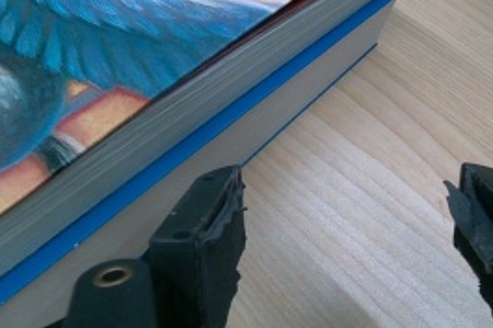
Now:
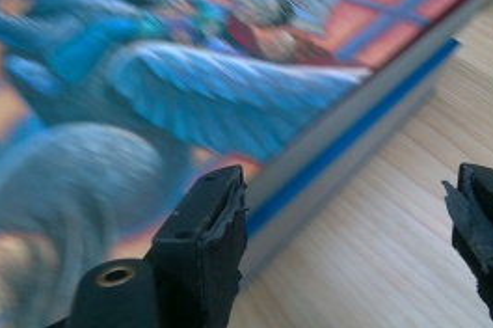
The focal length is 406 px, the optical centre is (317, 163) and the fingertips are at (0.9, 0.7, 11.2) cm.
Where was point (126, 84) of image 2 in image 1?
out of view
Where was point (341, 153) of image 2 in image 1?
[262, 102]
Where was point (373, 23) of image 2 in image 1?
out of view
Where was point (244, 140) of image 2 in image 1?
[131, 73]
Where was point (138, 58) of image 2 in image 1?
out of view
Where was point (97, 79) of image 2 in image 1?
out of view
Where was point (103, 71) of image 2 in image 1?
out of view
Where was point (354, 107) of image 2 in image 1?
[271, 43]
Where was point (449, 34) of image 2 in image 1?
out of view
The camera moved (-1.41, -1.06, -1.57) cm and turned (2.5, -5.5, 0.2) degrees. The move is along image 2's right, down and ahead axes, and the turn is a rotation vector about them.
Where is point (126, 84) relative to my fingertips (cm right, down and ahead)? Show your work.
Same point in image 1: out of view, so can't triangulate
Depth ≈ 13.3 cm
Right of the camera = (x - centre x) × depth / focal length = (126 - 317) × 13.3 / 406 = -6.3 cm
Down from the camera = (y - centre y) × depth / focal length = (84 - 163) × 13.3 / 406 = -2.6 cm
Offset = (right, down, depth) - fingertips = (-6.3, -2.6, 13.3) - (0.9, 0.7, 11.2) = (-7.2, -3.3, 2.1) cm
Between the fingers? no
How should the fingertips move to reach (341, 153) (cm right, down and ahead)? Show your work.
Same point in image 1: (262, 102)
Lens distortion: small
Without the rotation = (262, 102) rotated by (-2.5, 5.5, -0.2) degrees = (301, 121)
Shift in x = 301 - 341 = -40 px
Pixels from centre = 301 - 317 = -16 px
Depth = (focal length × move right - pixels from centre × move ahead) / shift = (406 × (-1.41) - (-16) × (-1.57)) / (-40) = (-572.46 - 25.12) / (-40) = -597.58 / (-40) = 14.9 cm
Right of the camera = (x - centre x) × depth / focal length = (341 - 317) × 14.9 / 406 = 0.9 cm
Down from the camera = (y - centre y) × depth / focal length = (153 - 163) × 14.9 / 406 = -0.4 cm
Offset = (right, down, depth) - fingertips = (0.9, -0.4, 14.9) - (0.9, 0.7, 11.2) = (0.0, -1.1, 3.7) cm
Between the fingers? no
